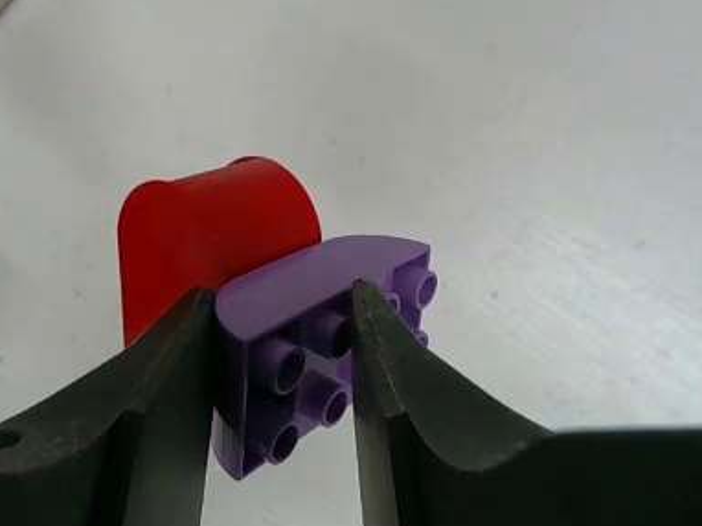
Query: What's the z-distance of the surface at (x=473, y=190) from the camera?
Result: 12.3 inches.
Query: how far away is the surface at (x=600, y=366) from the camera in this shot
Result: Depth: 12.0 inches.
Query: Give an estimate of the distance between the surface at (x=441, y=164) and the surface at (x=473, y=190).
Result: About 0.7 inches, straight-line.
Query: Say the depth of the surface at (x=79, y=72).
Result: It's roughly 13.2 inches from the lens.
